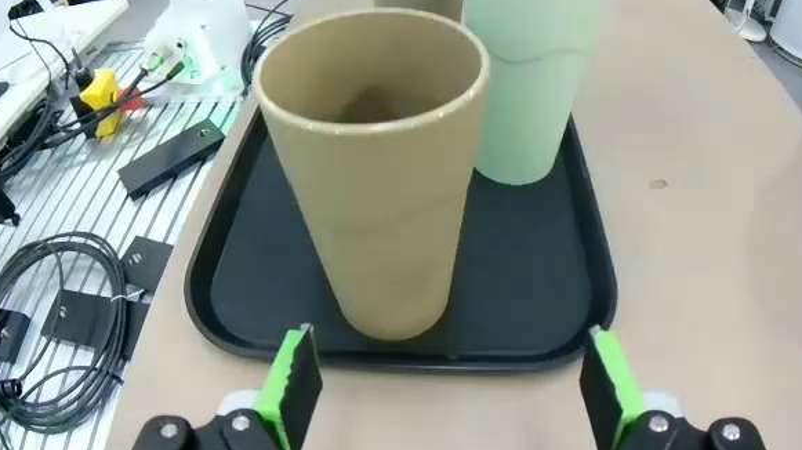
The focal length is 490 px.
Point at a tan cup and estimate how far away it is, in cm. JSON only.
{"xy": [372, 93], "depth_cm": 22.9}
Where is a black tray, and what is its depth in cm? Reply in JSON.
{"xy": [534, 279], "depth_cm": 29.7}
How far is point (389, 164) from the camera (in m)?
0.159
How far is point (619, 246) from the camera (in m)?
0.318
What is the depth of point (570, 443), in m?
0.230
